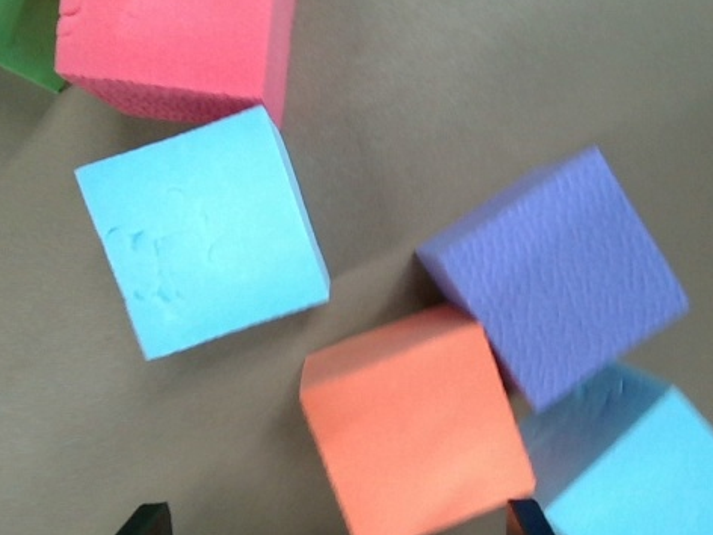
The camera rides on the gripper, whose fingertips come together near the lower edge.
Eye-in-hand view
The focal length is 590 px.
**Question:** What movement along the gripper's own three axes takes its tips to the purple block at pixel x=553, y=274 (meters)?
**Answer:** To bring the fingertips to the purple block at pixel x=553, y=274, the gripper must move 0.066m to the right, 0.065m up and 0.027m forward.

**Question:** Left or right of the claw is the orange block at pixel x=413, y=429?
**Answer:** Relative to the gripper, the orange block at pixel x=413, y=429 is on the right.

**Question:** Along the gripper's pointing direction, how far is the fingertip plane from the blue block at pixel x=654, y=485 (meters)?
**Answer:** Counting only the direction the gripper points, the blue block at pixel x=654, y=485 is ahead of the jaw tips by 0.029m.

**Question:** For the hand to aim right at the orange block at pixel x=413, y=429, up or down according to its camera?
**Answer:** To be aimed dead at the orange block at pixel x=413, y=429, I should move in my camera view up.

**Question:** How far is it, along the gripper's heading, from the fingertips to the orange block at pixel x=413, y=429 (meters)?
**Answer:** The remaining forward travel before the fingers are even with the orange block at pixel x=413, y=429 is 0.025m.

